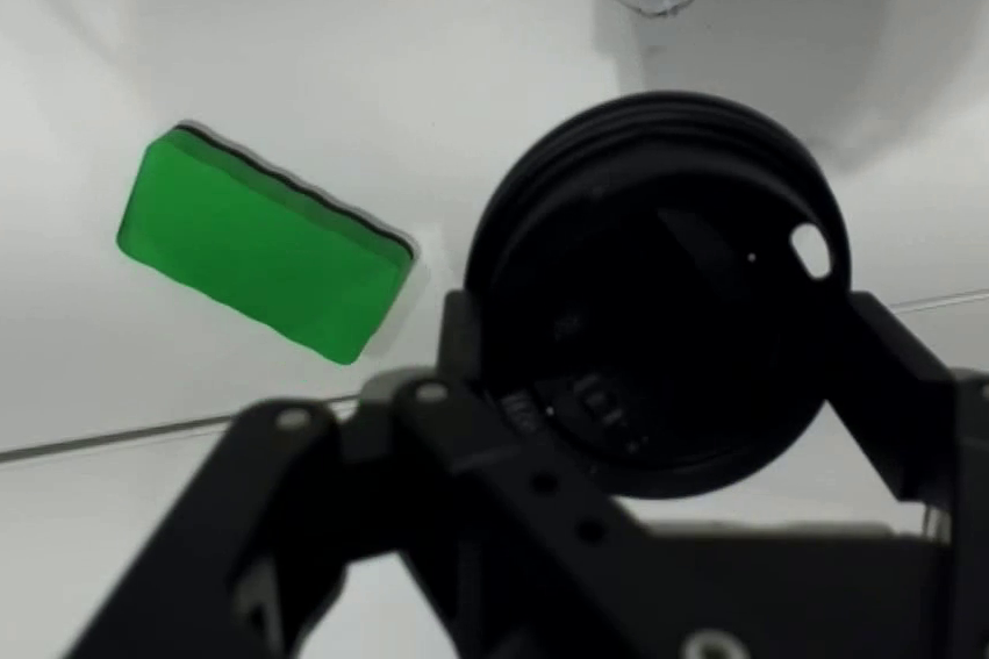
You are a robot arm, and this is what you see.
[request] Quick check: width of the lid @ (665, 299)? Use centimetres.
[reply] 7.7 centimetres
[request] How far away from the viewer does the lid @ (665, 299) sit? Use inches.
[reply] 6.5 inches
